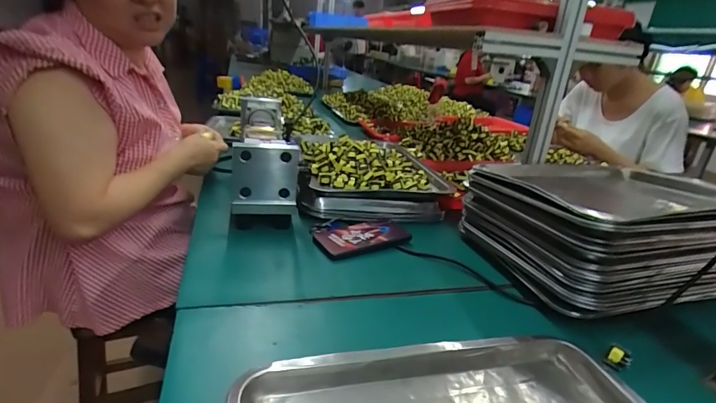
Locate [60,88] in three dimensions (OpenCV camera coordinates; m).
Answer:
(-0.413, -0.157, 0.554)

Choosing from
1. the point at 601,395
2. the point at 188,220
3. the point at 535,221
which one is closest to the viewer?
the point at 601,395

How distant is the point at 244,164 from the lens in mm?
612

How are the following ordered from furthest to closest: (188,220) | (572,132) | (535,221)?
(572,132), (188,220), (535,221)

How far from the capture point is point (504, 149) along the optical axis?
1178mm

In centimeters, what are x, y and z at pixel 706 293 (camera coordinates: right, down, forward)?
(48.0, 12.6, 55.1)

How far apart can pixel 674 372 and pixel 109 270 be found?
0.860 metres

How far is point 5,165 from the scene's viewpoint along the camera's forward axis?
641mm

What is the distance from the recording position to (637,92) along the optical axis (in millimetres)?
1344

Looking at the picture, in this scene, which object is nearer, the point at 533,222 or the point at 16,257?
the point at 533,222

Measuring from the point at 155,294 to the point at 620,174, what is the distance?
948mm

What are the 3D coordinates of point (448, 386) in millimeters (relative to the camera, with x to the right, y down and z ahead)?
(90, 183, 397)

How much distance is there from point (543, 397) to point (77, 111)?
688mm

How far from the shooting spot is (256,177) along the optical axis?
628 mm

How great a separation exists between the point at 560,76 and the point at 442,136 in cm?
50.2

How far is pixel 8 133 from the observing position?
1.962ft

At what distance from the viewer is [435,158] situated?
1135mm

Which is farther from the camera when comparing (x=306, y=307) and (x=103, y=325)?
(x=103, y=325)

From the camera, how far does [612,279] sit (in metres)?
0.478

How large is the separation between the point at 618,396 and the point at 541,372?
0.070 meters

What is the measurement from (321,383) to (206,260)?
268 mm

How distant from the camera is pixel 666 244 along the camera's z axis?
0.488 m

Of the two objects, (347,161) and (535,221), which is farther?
(347,161)
